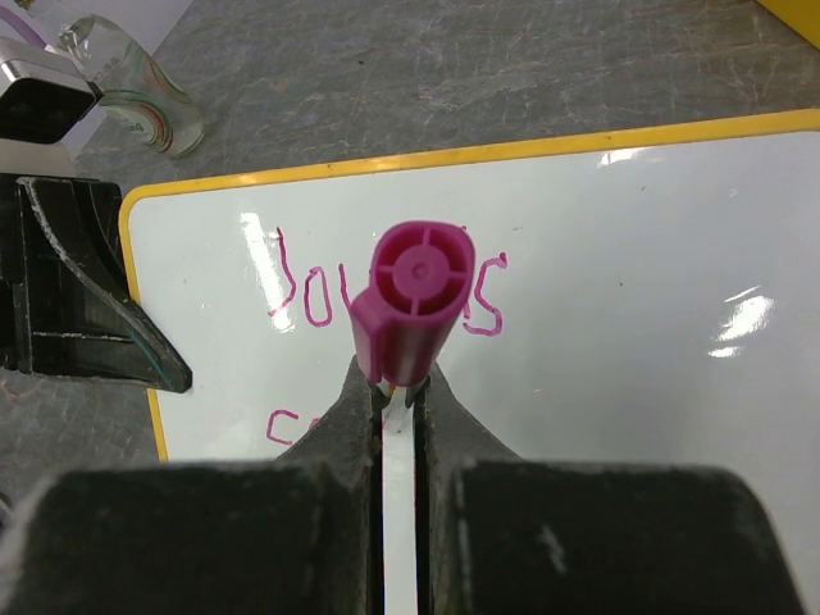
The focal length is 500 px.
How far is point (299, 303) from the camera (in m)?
0.218
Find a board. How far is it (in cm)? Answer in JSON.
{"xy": [638, 326], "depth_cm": 16.7}
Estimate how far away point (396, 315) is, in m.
0.064
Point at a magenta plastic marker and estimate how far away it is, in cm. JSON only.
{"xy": [408, 308], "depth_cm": 6.5}
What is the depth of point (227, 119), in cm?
50.8
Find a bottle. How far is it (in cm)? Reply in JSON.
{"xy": [141, 96], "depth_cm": 45.0}
